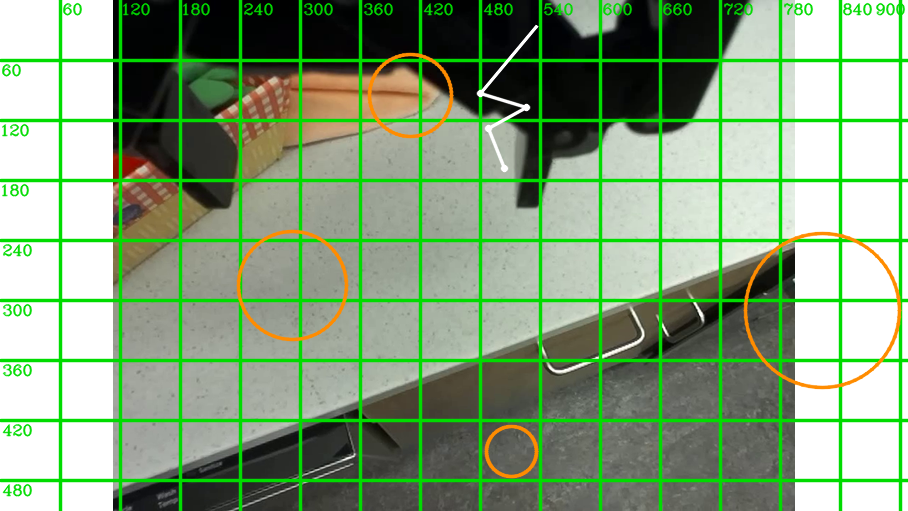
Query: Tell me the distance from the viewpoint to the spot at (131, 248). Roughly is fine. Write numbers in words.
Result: Fourteen inches.
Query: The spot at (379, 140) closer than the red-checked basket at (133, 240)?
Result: No.
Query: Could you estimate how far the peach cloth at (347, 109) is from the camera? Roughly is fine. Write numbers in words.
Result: Eighteen inches.
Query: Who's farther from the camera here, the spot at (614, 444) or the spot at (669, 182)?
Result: The spot at (614, 444).
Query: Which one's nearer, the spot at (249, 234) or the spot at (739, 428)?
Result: The spot at (249, 234).
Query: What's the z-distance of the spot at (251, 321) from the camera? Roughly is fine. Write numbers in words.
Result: Fifteen inches.
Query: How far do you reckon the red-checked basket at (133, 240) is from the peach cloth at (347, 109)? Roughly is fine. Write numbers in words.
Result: Eight inches.
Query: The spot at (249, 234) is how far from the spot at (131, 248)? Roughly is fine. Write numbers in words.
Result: Three inches.
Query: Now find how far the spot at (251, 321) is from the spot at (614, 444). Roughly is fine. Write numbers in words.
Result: Forty-one inches.
